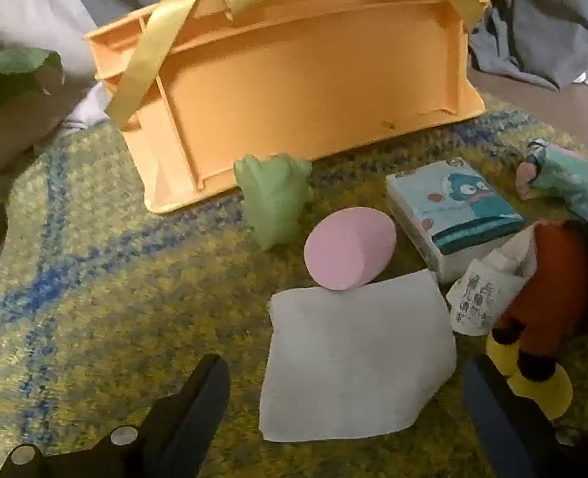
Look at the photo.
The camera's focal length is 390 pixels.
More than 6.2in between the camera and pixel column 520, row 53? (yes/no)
Yes.

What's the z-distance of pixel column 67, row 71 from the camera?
38.4cm.

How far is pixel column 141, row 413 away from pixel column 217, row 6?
21.3cm.

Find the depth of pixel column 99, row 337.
19.3cm.

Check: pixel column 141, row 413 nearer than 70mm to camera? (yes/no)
No.

